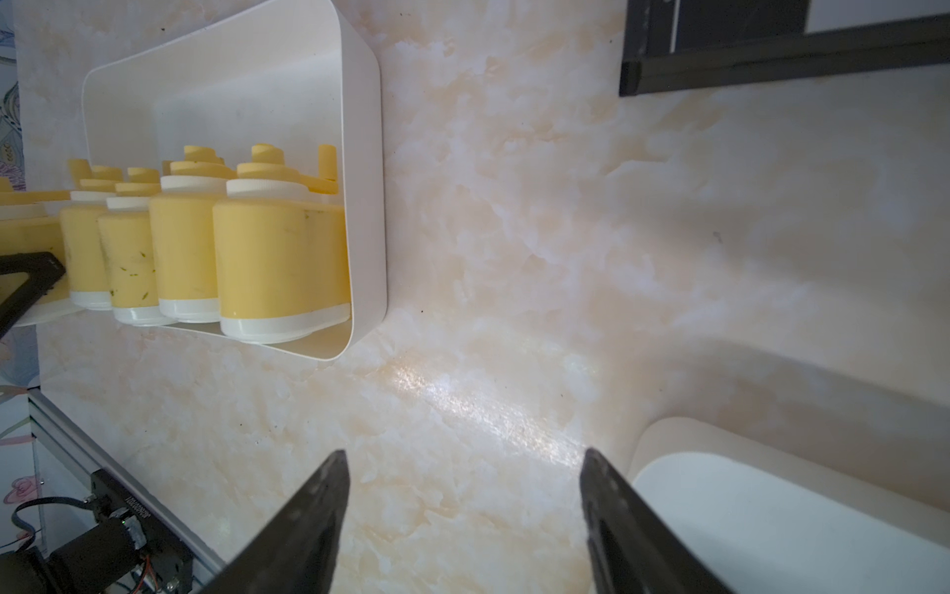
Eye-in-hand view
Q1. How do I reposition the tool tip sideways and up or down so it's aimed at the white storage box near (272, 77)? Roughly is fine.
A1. About 14 centimeters to the left and 11 centimeters up.

